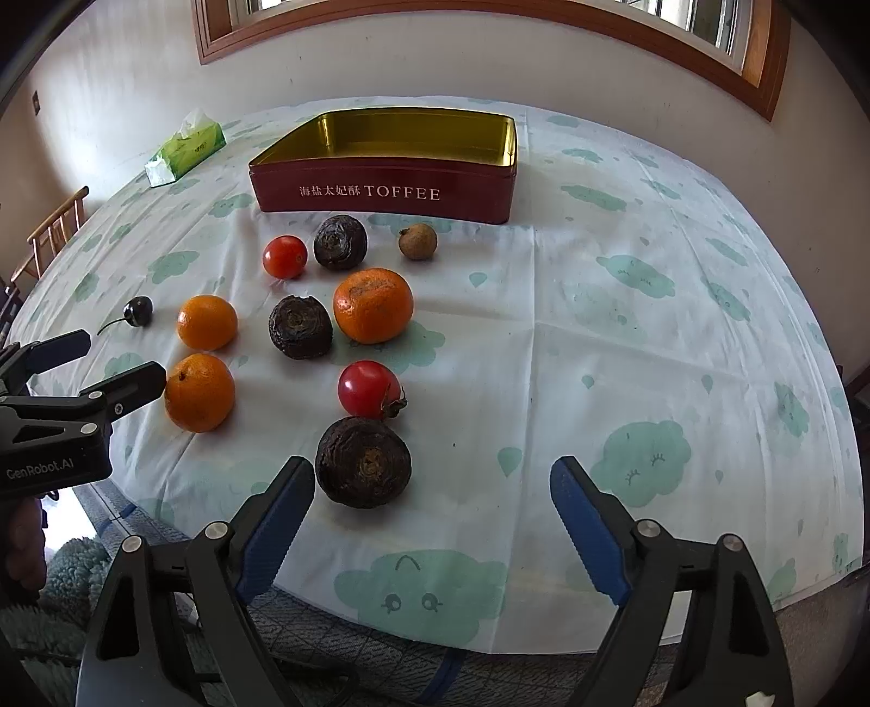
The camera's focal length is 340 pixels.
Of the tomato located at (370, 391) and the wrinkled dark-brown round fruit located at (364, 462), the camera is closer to the wrinkled dark-brown round fruit.
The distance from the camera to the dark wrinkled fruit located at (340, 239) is 201 mm.
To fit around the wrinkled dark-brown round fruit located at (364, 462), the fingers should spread 37 mm.
